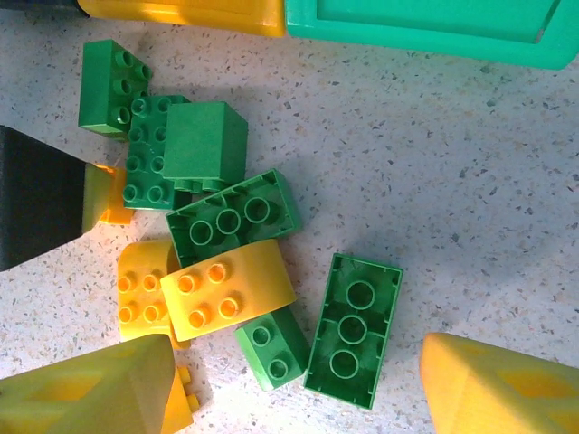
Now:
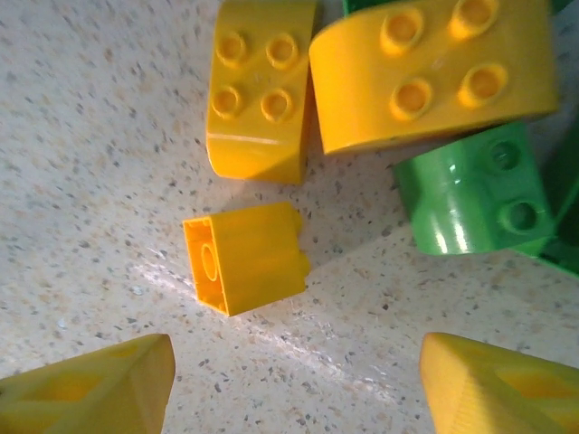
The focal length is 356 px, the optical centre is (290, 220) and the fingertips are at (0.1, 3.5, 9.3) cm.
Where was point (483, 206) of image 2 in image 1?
[262, 363]
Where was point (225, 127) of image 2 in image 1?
[128, 329]
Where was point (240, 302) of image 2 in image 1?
out of view
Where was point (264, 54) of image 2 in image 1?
[142, 285]
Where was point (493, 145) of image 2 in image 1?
[253, 331]
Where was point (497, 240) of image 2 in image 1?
[271, 384]
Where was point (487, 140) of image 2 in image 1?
[249, 329]
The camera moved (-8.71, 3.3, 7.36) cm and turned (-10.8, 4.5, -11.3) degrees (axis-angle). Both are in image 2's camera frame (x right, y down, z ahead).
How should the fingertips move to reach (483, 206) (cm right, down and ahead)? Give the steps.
Same point in image 1: (262, 363)
Lens distortion: small
Without the rotation = (262, 363) rotated by (10.8, -4.5, 11.3) degrees = (216, 281)
Disparity in x = 216 − 483 = -267 px
Pixels from centre = 216 − 290 = -74 px
Depth = (focal length × move right − pixels from centre × move ahead) / disparity = (356 × (-8.71) − (-74) × 7.36) / (-267) = (-3100.76 − (-544.64)) / (-267) = -2556.12 / (-267) = 9.6 cm
Right of the camera = (x − centre x) × depth / focal length = (483 − 290) × 9.6 / 356 = 5.2 cm
Down from the camera = (y − centre y) × depth / focal length = (206 − 220) × 9.6 / 356 = -0.4 cm
From the fingertips = (right, down, depth) − fingertips = (5.2, -0.4, 9.6) − (0.1, 3.5, 9.3) = (5.1, -3.9, 0.3) cm
Between the fingers? no
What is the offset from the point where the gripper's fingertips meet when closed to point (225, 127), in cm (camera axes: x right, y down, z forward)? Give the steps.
Same point in image 1: (128, 329)
Lens distortion: small
Without the rotation = (128, 329) rotated by (10.8, -4.5, 11.3) degrees = (87, 226)
Disparity in x = 87 − 225 = -138 px
Pixels from centre = 87 − 290 = -203 px
Depth = (focal length × move right − pixels from centre × move ahead) / disparity = (356 × (-8.71) − (-203) × 7.36) / (-138) = (-3100.76 − (-1494.08)) / (-138) = -1606.68 / (-138) = 11.6 cm
Right of the camera = (x − centre x) × depth / focal length = (225 − 290) × 11.6 / 356 = -2.1 cm
Down from the camera = (y − centre y) × depth / focal length = (127 − 220) × 11.6 / 356 = -3.0 cm
From the fingertips = (right, down, depth) − fingertips = (-2.1, -3.0, 11.6) − (0.1, 3.5, 9.3) = (-2.2, -6.5, 2.3) cm
Between the fingers? no
